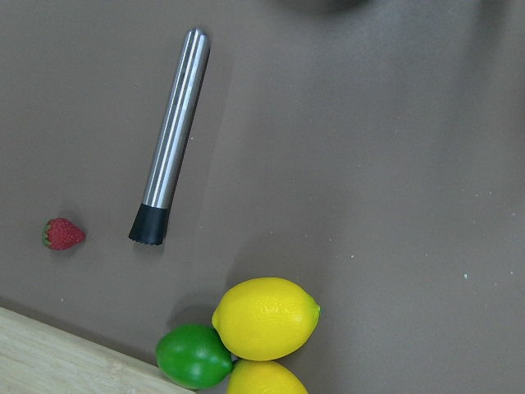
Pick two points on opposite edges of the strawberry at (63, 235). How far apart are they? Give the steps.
True size ≈ 3.0 cm
Edge pixels: (63, 218), (63, 249)
Size in pixels = 249 - 218 = 31 px
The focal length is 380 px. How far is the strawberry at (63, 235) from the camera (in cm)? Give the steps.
Depth = focal length * true size / size in pixels = 380 * 3.0 / 31 = 36.8 cm
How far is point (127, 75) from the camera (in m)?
0.384
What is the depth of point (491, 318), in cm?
32.6
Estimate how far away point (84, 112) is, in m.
0.393
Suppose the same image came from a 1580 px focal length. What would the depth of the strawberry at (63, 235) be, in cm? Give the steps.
Depth = focal length * true size / size in pixels = 1580 * 3.0 / 31 = 152.9 cm
